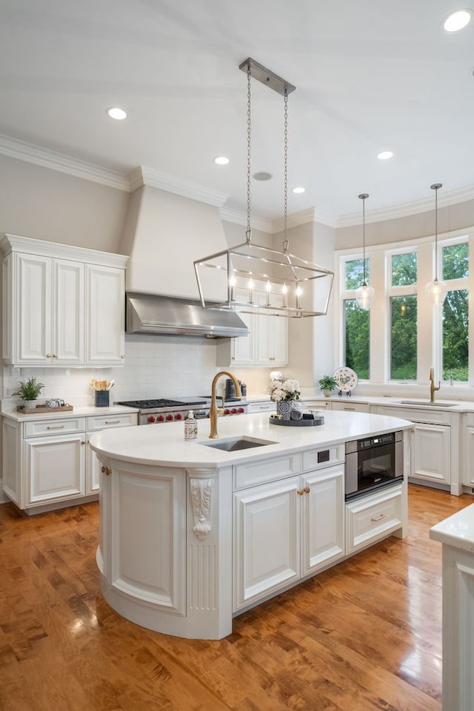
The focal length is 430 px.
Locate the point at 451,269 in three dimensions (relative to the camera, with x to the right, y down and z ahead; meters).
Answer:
(2.66, -1.06, 5.29)

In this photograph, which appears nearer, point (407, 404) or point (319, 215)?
point (407, 404)

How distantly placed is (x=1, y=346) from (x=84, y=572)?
2.31m

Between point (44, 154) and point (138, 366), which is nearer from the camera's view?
point (44, 154)

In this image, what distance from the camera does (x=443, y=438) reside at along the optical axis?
4.55 meters

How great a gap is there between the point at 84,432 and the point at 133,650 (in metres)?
2.31

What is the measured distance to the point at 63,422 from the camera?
391 cm

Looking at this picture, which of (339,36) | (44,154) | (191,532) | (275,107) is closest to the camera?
(191,532)

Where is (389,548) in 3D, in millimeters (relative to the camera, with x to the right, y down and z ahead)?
(1141, 1440, 3182)

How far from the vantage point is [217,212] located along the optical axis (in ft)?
17.5

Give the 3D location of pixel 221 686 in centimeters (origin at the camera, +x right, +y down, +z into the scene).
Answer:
(-7, 141, 181)

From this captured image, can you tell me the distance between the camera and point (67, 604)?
2432 millimetres

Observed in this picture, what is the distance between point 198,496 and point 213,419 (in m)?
0.66

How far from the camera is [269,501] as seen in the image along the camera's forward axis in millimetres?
2338

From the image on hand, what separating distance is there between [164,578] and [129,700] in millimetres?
494

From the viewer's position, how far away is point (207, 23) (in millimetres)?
2580

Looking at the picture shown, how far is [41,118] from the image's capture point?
3.62 meters

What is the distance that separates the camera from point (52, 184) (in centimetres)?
433

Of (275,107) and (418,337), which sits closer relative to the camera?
(275,107)

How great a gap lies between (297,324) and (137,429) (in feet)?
12.0

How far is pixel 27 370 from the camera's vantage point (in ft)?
13.7

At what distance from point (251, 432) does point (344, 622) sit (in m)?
1.18

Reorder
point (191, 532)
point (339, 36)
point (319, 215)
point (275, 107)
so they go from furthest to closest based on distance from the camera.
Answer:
point (319, 215)
point (275, 107)
point (339, 36)
point (191, 532)
